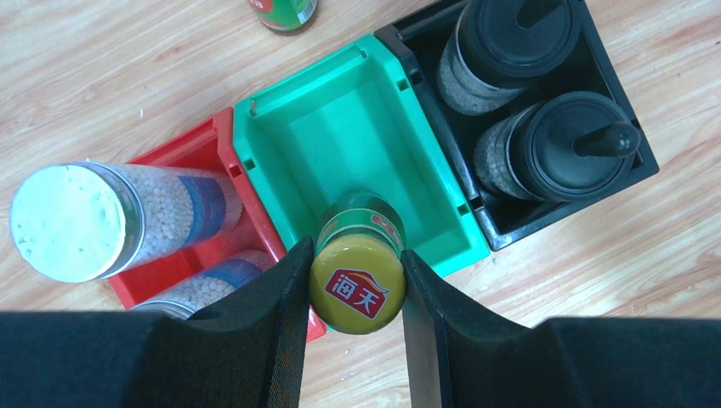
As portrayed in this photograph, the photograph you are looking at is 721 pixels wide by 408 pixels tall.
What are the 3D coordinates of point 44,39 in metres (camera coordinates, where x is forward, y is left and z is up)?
(0.314, 0.279, 0.145)

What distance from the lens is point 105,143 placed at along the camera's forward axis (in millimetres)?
319

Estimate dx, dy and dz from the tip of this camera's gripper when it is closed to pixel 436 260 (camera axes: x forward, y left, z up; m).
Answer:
(0.101, -0.048, -0.018)

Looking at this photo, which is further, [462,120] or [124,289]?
[462,120]

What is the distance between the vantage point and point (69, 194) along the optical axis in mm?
168

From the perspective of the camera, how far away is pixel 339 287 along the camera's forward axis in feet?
0.389

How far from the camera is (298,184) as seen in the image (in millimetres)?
316

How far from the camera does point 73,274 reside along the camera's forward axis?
0.563ft

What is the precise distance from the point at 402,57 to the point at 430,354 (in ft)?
0.648

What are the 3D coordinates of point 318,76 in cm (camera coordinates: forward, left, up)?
(27.0, 3.6, 9.6)

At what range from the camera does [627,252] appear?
31.6cm

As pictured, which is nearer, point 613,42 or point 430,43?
point 430,43

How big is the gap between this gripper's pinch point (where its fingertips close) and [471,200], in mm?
115

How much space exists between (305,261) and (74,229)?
0.126m

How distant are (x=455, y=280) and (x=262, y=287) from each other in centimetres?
25.4

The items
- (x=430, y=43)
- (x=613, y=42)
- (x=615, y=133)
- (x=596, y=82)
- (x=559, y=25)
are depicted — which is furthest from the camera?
(x=613, y=42)

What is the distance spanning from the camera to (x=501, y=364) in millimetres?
47

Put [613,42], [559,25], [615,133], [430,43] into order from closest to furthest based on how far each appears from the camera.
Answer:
[615,133] < [559,25] < [430,43] < [613,42]

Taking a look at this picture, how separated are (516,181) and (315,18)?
213 millimetres

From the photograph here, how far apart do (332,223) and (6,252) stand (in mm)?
362

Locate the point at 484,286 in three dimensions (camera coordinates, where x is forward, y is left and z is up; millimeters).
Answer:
(321, -103, -69)

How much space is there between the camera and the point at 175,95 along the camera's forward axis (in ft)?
1.035

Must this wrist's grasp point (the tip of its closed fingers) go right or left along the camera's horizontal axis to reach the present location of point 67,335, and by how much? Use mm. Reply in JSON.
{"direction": "left", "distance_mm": 26}

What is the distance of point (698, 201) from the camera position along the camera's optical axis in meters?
0.312

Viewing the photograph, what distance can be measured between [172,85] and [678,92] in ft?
1.414

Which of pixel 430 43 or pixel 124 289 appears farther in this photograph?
pixel 430 43

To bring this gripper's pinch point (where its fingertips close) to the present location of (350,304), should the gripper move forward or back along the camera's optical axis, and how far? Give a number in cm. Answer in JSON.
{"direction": "back", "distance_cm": 3.1}
